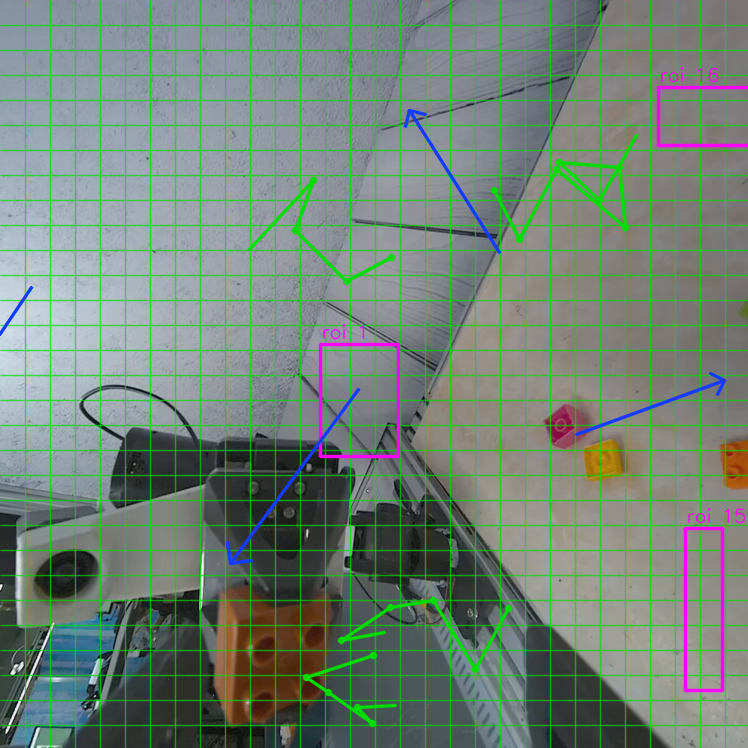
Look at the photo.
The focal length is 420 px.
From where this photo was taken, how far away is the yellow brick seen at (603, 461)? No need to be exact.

That's 41 cm.

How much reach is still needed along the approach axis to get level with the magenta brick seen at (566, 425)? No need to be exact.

Roughly 32 cm.

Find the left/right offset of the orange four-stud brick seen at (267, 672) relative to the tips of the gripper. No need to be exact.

I'd say 3 cm left.

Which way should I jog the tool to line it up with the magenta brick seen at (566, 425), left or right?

I'd say right.

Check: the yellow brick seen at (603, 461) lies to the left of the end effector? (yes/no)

No.

